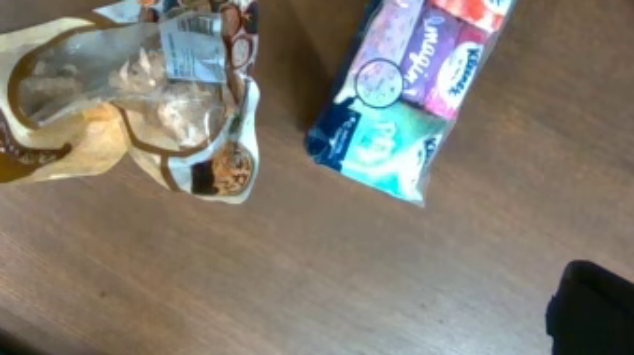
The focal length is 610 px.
### How far do I need to slide sideways to line up with the brown snack pouch @ (43, 98) in m?
left: 0.120 meters

### gripper pushed 0.45 meters where it points... still short of the brown snack pouch @ (43, 98)? (Y/N)
N

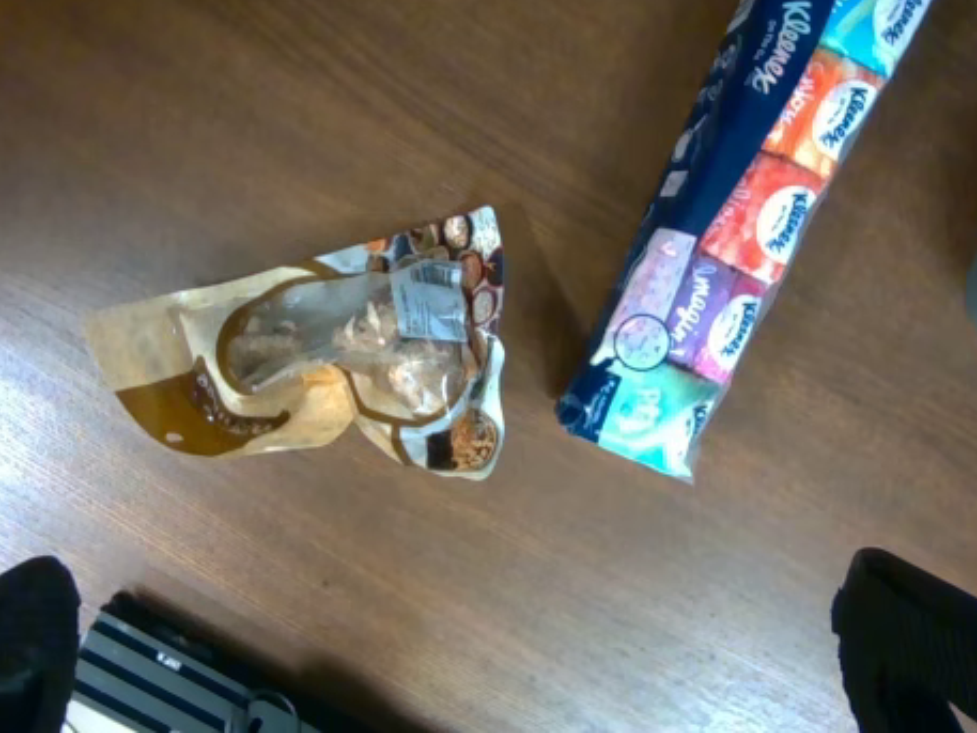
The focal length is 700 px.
### How far do I need to slide sideways to line up with the brown snack pouch @ (343, 338) in m?
left: 0.075 meters

### gripper pushed 0.2 meters where it points... still short of the brown snack pouch @ (343, 338)? (Y/N)
Y

